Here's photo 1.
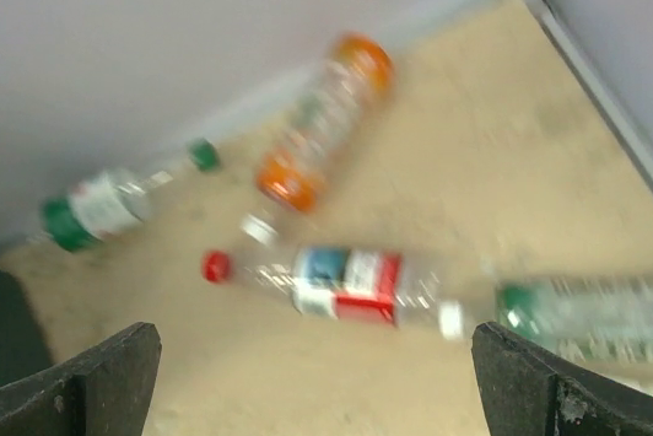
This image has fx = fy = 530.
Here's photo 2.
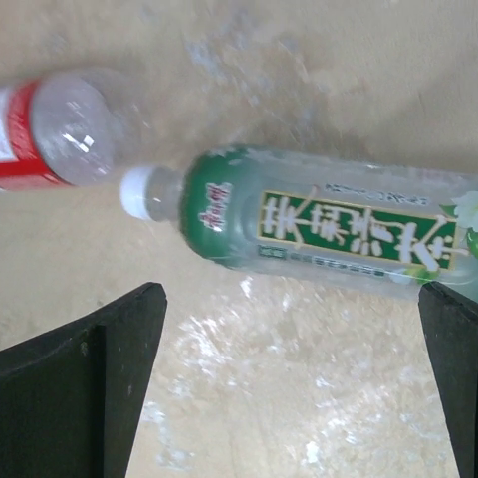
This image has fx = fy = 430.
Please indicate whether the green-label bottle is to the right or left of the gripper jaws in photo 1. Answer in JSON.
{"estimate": "right"}
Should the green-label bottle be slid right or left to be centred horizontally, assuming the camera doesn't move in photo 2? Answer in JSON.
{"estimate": "left"}
